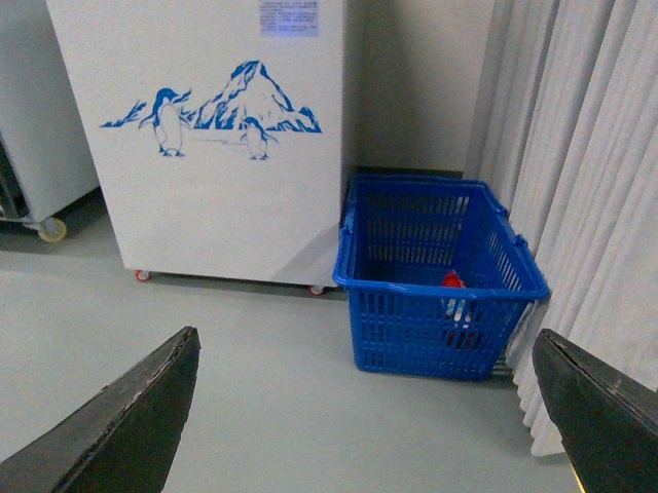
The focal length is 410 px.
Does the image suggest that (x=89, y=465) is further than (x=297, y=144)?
No

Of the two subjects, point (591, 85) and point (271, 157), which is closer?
point (591, 85)

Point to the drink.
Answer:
(452,280)

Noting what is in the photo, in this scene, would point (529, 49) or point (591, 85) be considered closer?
point (591, 85)

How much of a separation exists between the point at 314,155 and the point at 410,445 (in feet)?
1.785

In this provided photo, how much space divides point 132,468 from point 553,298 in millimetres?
655

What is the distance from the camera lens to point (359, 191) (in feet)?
3.177

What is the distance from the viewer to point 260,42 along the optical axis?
2.247 feet

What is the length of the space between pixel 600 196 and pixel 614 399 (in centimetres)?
51.0

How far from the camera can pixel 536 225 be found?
2.257ft

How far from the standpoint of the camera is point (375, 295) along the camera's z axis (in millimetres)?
688

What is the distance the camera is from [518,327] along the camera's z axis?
74.8 centimetres

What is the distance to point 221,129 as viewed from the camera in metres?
0.772

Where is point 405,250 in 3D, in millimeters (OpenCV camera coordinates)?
(194, -3, 1043)

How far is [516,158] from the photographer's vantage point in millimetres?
784

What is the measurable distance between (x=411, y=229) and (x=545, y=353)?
0.938 meters

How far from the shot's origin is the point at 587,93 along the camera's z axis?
0.534 meters

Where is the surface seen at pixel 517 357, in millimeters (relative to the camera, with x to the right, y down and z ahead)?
(347, 197, 751)

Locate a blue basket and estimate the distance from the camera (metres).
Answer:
(411, 329), 0.735 metres
